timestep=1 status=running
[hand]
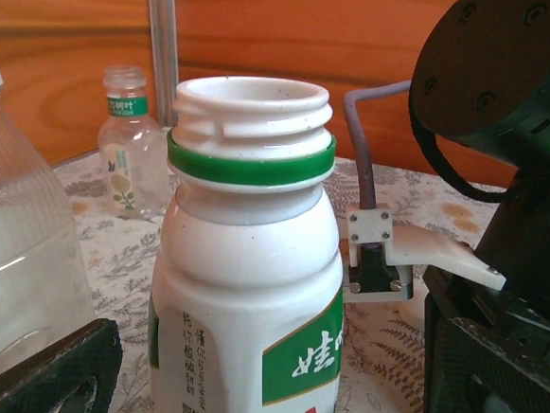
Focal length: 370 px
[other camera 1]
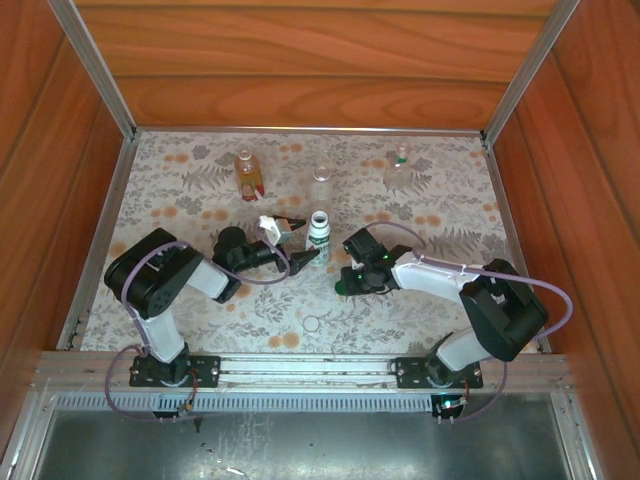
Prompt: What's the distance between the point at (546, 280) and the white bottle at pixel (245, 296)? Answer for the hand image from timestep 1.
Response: 0.147 m

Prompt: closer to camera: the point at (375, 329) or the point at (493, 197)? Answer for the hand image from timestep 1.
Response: The point at (493, 197)

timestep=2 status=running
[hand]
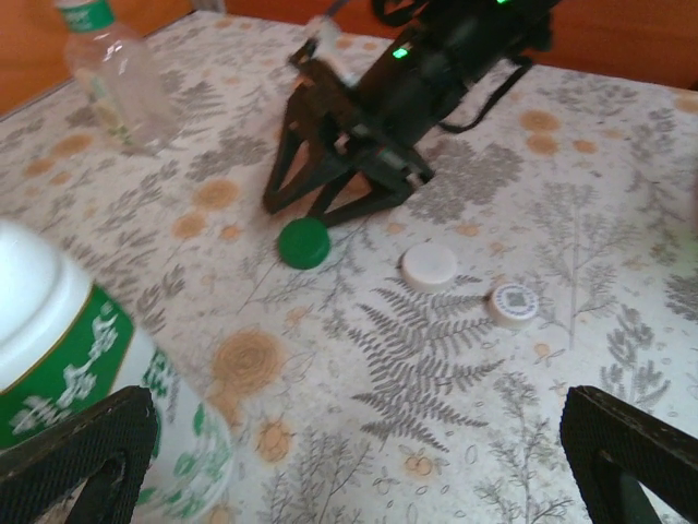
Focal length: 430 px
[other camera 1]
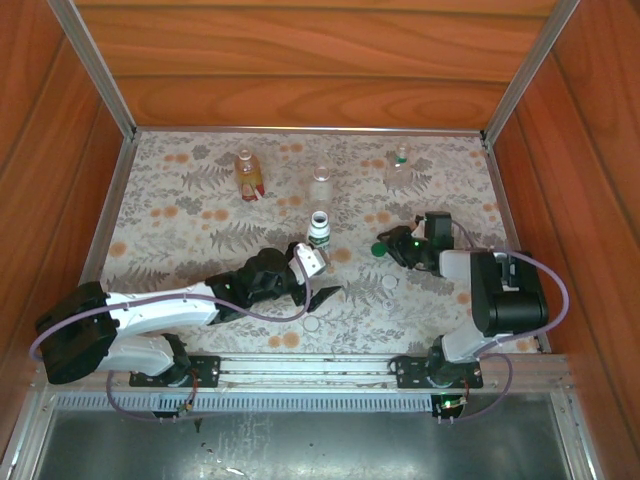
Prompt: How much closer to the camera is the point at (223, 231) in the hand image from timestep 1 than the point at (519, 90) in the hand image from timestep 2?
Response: 0.389 m

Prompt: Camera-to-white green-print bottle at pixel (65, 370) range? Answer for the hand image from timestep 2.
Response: 0.115 m

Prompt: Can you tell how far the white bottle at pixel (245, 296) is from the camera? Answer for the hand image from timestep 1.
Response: 0.083 m

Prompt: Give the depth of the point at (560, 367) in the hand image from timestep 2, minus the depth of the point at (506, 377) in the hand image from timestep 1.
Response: 0.189 m

